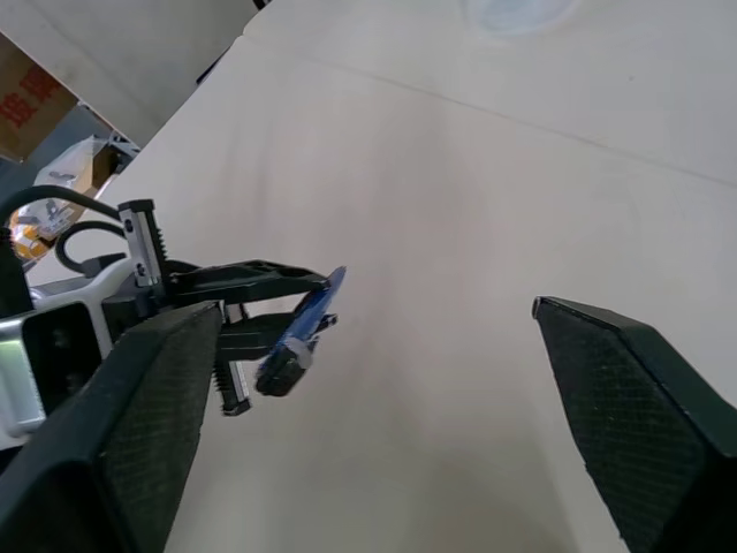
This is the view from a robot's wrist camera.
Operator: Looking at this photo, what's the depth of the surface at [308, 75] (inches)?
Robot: 17.8
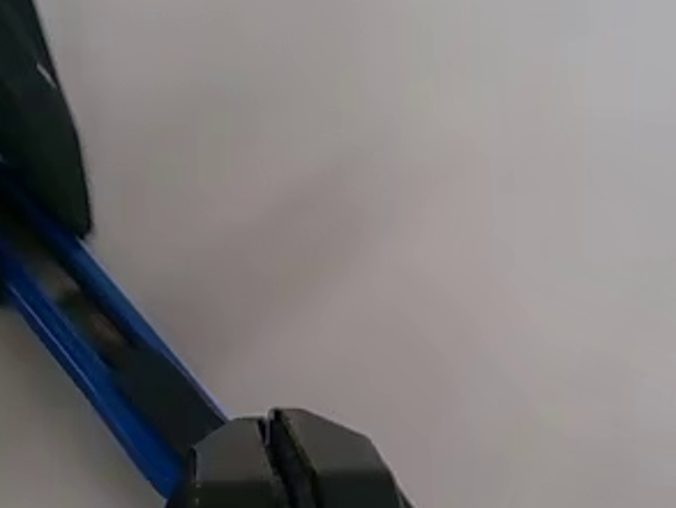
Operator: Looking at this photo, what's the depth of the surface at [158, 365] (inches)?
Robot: 5.2
